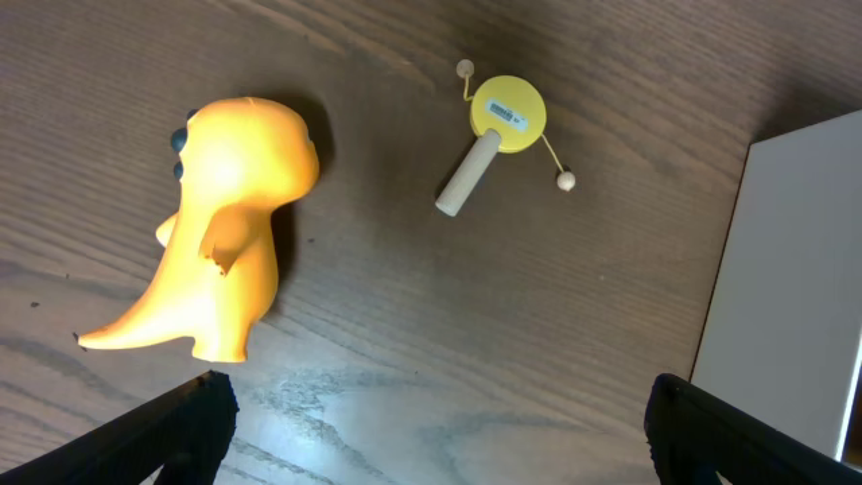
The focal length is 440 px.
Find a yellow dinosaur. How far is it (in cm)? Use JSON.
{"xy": [247, 167], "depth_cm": 21.6}
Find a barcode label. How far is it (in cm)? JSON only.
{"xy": [494, 107], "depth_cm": 28.0}
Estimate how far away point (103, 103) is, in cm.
26.5
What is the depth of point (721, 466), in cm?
7.1
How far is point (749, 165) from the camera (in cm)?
30.6
